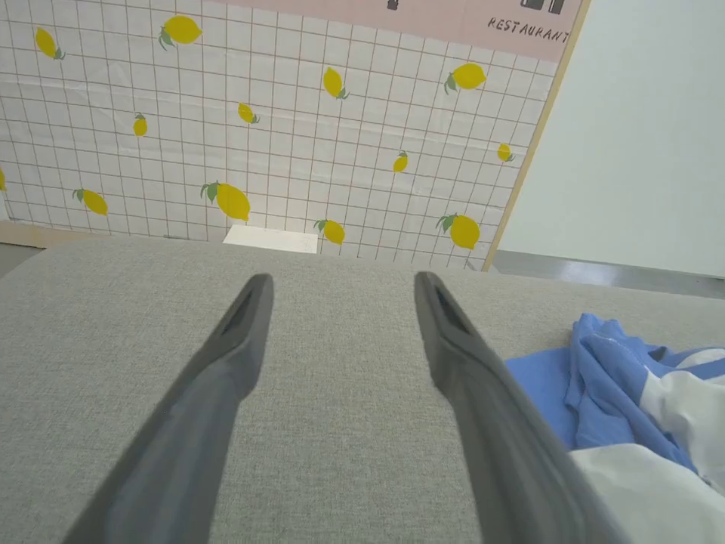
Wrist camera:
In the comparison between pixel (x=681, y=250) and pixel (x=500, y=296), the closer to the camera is pixel (x=500, y=296).
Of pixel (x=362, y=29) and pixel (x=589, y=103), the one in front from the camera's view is pixel (x=362, y=29).
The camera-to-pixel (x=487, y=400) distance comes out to 7.5 centimetres.
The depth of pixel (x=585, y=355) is 28.8 centimetres.
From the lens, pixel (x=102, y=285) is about 31.4 centimetres away.
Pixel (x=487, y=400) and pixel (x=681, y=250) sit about 161.2 centimetres from each other.
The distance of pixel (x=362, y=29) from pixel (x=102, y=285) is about 68.0 centimetres.
